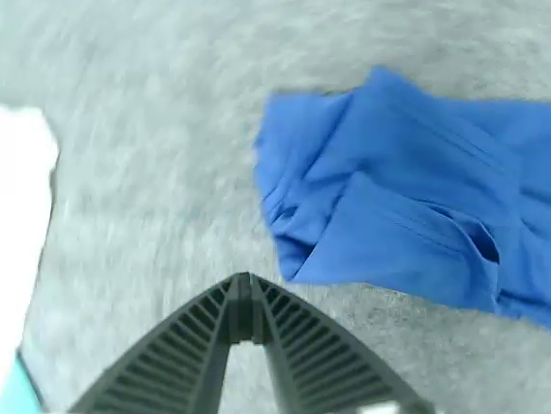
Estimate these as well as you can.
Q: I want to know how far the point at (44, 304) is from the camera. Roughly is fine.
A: ~28 centimetres
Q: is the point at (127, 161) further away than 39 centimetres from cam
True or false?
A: false
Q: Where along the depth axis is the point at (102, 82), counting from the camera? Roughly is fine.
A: ~29 centimetres
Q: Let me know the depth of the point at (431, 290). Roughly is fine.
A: ~27 centimetres
